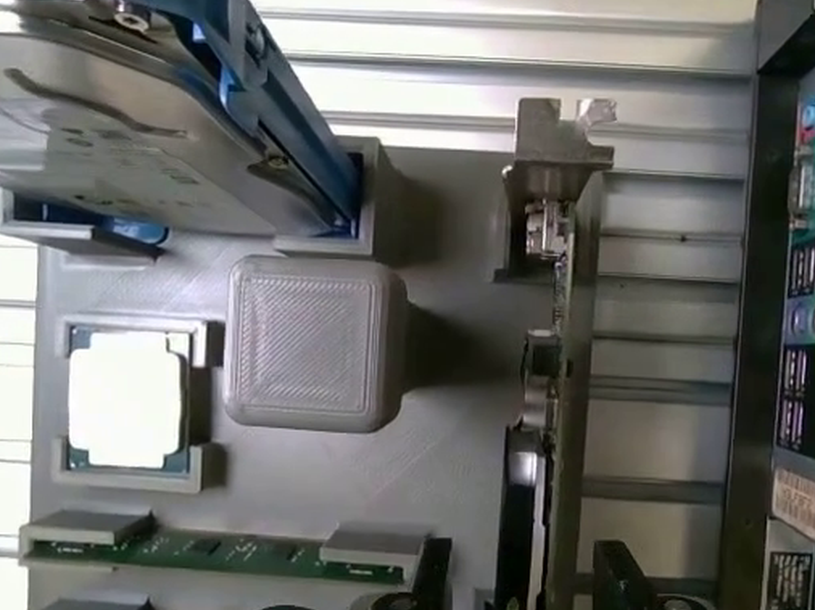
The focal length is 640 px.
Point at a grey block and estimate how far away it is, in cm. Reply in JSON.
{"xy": [316, 345], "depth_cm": 10.3}
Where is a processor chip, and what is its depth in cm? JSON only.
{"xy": [126, 399], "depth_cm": 23.3}
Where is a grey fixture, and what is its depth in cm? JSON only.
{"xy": [445, 456], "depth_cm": 24.6}
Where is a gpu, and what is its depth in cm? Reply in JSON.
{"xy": [538, 473], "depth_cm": 17.1}
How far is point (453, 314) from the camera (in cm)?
24.4
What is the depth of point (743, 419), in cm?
23.1
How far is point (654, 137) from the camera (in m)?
0.25
